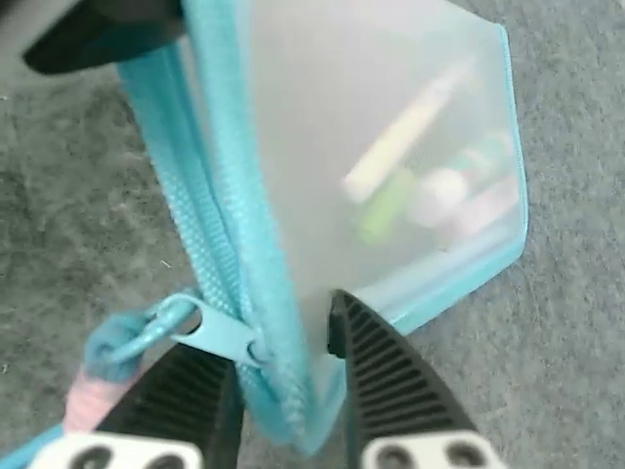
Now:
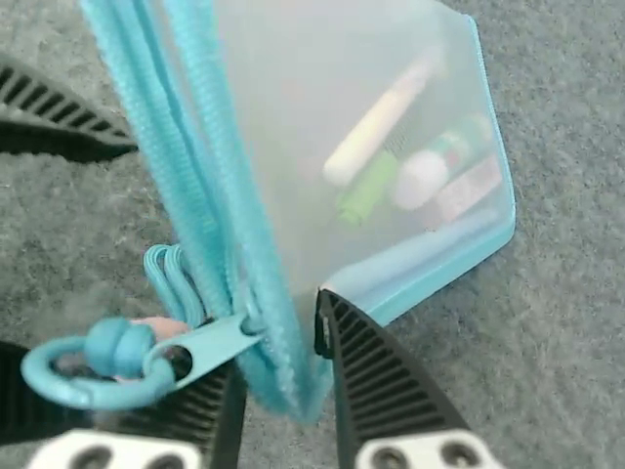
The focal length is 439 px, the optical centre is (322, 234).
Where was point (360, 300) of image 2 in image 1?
hidden
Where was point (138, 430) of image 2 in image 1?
on the gripper
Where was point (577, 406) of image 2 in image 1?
out of view
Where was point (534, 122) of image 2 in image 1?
[559, 221]
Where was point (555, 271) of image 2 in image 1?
[537, 375]
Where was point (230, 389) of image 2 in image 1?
on the gripper
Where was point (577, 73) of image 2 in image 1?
[607, 187]
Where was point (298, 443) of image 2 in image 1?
out of view
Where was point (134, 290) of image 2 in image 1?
[115, 268]
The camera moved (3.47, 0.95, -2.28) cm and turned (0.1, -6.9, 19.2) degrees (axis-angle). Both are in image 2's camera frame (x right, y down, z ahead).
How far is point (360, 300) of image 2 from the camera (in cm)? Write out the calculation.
Same point in image 1: hidden, so can't triangulate
Depth ~ 18.4 cm
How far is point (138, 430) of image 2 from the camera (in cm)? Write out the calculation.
Same point in image 1: it moves with the camera, so can't triangulate
Depth ~ 7.7 cm
